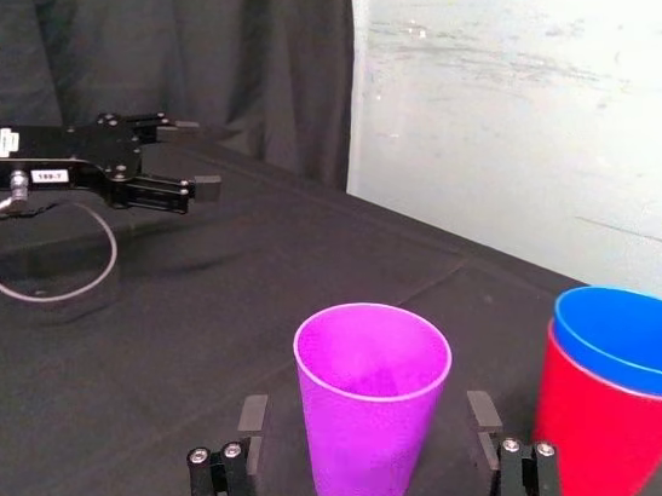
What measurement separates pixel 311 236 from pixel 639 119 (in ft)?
1.474

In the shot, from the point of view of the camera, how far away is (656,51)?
0.566m

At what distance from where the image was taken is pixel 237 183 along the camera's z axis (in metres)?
0.623

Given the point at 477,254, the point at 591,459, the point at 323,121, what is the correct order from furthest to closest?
the point at 323,121
the point at 477,254
the point at 591,459

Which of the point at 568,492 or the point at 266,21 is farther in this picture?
the point at 266,21

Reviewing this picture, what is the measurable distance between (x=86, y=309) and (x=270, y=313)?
13.6 centimetres

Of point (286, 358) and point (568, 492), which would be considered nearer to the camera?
point (568, 492)

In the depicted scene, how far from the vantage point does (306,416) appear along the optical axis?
0.194 meters

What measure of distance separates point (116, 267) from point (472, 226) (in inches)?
23.18

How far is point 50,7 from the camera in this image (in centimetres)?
65.6

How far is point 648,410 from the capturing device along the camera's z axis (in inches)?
6.75

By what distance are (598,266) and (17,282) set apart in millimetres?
703

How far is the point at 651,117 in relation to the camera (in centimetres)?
58.7

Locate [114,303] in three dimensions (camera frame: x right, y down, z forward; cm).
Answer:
(-16.4, 4.2, 36.0)

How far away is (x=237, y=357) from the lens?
12.11 inches

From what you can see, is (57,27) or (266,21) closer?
(57,27)

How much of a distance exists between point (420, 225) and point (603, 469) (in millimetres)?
345

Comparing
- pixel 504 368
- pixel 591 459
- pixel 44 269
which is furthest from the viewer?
pixel 44 269

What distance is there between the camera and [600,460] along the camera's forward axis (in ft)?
0.629

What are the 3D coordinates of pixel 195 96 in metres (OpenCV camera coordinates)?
(-0.227, -0.255, 0.808)

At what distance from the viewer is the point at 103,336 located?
32.2 centimetres

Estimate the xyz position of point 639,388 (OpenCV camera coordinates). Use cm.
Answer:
(11.3, 5.2, 17.0)

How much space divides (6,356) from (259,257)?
0.206 meters
